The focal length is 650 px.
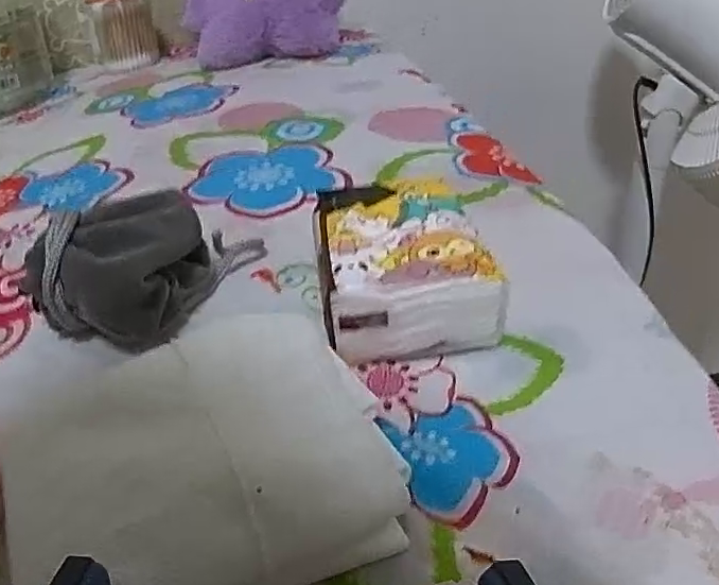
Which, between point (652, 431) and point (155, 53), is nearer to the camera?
point (652, 431)

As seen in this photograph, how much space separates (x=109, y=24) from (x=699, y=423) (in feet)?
1.864

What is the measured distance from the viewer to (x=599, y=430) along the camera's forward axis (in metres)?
0.165

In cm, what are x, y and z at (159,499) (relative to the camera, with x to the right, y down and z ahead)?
(-4.0, 4.1, 12.2)

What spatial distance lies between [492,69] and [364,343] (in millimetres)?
620

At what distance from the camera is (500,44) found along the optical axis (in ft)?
2.306

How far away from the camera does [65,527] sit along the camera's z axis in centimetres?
12.1

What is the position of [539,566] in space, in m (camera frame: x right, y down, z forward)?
(0.041, 0.059, 0.131)

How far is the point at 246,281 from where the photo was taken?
0.765 ft

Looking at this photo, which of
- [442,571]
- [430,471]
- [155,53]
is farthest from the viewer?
[155,53]

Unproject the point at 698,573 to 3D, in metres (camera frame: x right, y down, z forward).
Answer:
(0.080, 0.060, 0.126)

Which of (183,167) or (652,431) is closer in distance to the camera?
(652,431)

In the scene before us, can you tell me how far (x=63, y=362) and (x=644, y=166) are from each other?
2.021ft

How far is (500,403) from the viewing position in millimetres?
175

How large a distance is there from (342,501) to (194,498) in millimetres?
29

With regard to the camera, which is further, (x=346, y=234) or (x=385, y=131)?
(x=385, y=131)

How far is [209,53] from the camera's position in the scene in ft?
1.680

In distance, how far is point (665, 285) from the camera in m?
0.952

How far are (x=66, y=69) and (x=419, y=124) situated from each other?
0.453 metres

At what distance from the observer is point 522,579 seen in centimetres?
10.5

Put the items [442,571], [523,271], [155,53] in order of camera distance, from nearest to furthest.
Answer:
1. [442,571]
2. [523,271]
3. [155,53]

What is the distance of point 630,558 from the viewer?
131 mm

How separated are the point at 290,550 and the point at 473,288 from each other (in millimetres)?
93
